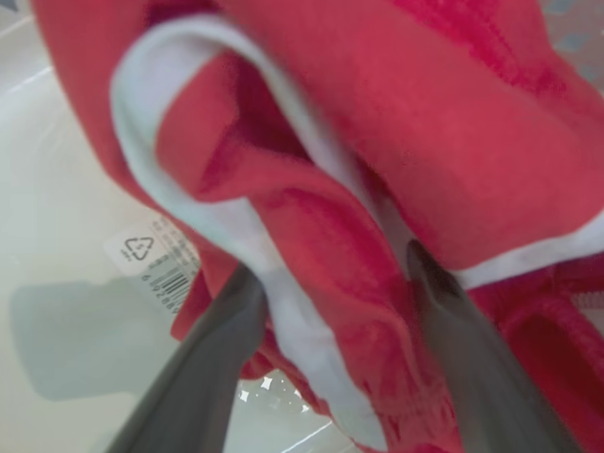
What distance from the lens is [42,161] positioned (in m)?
0.134

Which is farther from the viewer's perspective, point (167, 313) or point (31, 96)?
point (167, 313)

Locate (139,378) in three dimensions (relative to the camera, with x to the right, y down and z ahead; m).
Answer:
(-0.071, 0.067, 0.164)

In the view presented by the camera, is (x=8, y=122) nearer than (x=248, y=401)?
Yes

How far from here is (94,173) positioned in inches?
5.43

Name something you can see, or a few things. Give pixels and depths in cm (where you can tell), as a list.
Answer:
- printed label (150, 255): 15.0 cm
- clothing (469, 121)

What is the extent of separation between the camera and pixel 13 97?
126 mm

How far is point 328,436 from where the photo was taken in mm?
155

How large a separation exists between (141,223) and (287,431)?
109mm

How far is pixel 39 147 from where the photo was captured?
13.3 cm

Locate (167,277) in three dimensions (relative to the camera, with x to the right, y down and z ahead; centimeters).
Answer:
(-5.5, 2.1, 15.3)

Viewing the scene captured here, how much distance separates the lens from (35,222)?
14.0cm

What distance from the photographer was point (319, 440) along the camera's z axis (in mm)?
156

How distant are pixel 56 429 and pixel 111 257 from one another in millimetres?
83

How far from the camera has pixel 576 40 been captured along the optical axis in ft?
0.514

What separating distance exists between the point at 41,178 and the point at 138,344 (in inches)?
2.98

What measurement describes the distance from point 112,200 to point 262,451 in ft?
0.408
